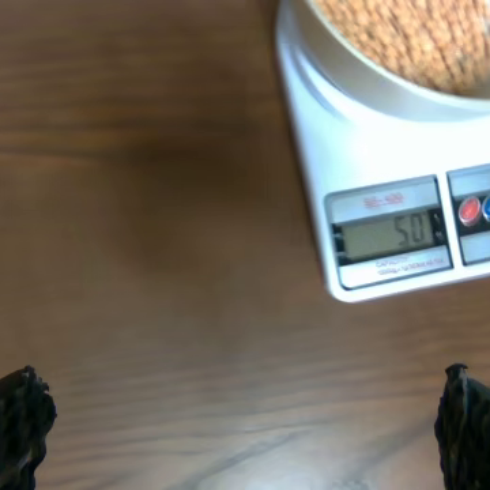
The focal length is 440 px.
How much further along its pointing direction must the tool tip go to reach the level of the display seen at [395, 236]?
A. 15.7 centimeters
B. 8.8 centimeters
A. 15.7 centimeters
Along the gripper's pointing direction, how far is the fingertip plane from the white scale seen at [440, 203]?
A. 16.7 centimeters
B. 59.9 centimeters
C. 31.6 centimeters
A. 16.7 centimeters
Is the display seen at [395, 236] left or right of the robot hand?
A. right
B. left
A. right
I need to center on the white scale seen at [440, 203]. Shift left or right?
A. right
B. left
A. right
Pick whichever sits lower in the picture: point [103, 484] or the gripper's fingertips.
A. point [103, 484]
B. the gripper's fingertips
A. point [103, 484]
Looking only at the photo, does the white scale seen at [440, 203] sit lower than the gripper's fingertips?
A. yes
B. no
B. no
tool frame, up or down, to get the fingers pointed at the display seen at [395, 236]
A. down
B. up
A. down
